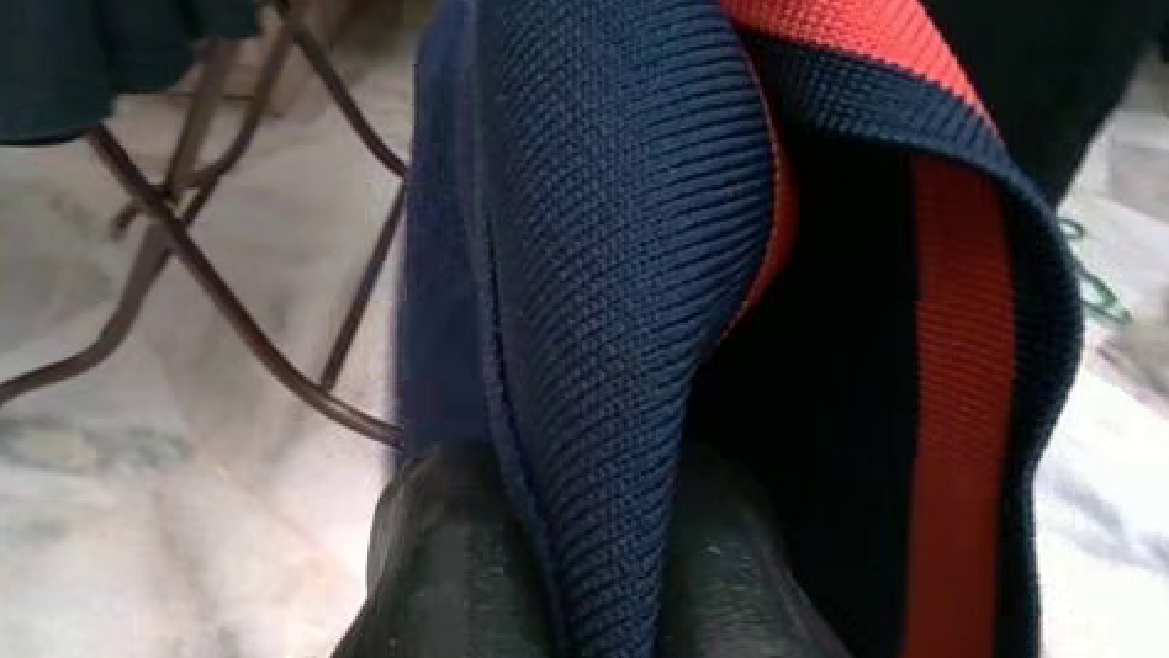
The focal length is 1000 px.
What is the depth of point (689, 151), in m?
0.07
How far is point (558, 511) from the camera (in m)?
0.06
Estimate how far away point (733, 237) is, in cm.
6.9
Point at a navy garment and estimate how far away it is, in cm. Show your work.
Pixel: (726, 210)
Edges: (491, 438), (1063, 257)
Span in the image = √((1063 − 491)² + (438 − 257)²) = 600 px
True span ≈ 4.2 cm
Distance = focal length × true span / span in the image = 1000 × 4.2 / 600 = 7.0 cm
